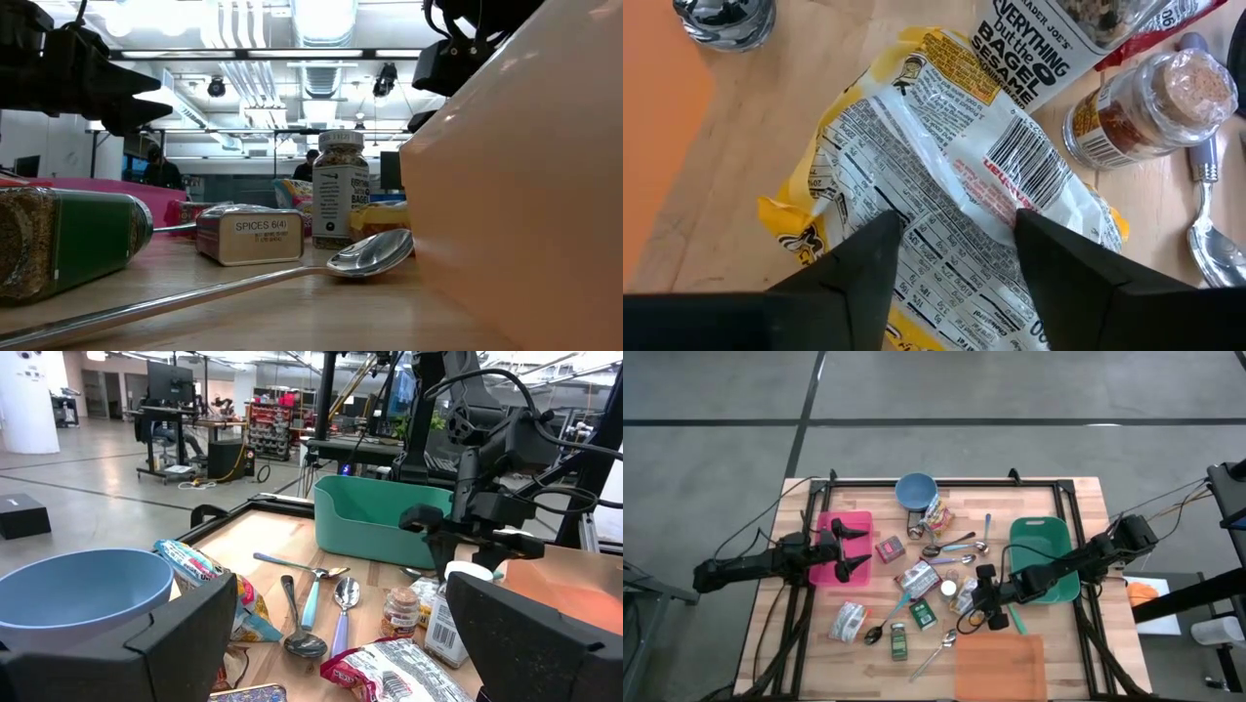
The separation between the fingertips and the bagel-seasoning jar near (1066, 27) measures 7 centimeters.
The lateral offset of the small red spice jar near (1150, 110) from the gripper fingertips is 7 centimeters to the right.
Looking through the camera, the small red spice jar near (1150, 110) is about 11 centimeters away.
